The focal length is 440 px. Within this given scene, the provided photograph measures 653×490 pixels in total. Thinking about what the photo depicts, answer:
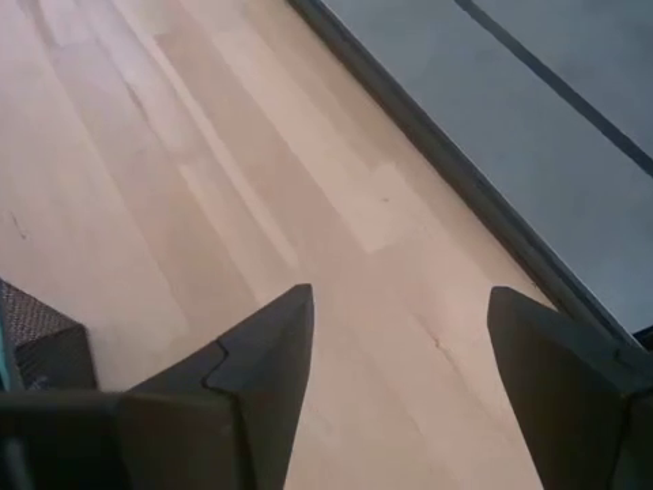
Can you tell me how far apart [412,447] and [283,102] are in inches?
12.48

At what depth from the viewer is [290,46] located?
46.0 cm

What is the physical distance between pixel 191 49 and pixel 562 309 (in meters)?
0.420

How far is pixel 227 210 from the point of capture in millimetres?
370

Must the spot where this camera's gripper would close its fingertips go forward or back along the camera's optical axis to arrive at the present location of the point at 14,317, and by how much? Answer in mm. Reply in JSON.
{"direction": "forward", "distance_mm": 133}

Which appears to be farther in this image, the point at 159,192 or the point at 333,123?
the point at 333,123

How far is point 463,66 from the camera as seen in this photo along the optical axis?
5.667ft

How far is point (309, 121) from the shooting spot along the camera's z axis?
0.416 metres

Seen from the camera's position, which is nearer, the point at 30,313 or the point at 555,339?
the point at 555,339

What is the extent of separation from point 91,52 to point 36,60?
0.049m

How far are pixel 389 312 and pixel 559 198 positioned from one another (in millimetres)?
1348

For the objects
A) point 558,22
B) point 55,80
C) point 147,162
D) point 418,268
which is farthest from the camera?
point 558,22

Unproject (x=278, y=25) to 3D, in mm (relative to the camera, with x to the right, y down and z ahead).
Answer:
(-51, -234, 475)

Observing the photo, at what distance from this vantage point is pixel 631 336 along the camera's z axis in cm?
31.1

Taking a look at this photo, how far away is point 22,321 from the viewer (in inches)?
9.73

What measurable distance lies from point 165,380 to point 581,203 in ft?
5.399

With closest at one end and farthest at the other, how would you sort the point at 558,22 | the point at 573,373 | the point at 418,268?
the point at 573,373 → the point at 418,268 → the point at 558,22

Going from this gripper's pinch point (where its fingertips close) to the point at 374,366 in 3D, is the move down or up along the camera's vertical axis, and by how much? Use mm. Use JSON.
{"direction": "down", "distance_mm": 68}

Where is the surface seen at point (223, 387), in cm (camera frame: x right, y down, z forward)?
(-1.4, 1.9, 6.1)

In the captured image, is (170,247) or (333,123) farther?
(333,123)

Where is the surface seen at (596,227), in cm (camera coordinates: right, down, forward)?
(89.2, -5.6, 139.2)

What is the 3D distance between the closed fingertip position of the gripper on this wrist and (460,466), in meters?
0.225

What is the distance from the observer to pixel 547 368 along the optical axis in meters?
0.077

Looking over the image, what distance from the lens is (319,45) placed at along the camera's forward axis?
0.462 metres

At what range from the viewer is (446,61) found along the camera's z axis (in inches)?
68.37

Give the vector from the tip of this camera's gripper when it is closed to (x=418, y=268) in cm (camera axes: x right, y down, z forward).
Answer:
(5.5, 0.0, 24.2)

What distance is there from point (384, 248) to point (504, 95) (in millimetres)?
1557
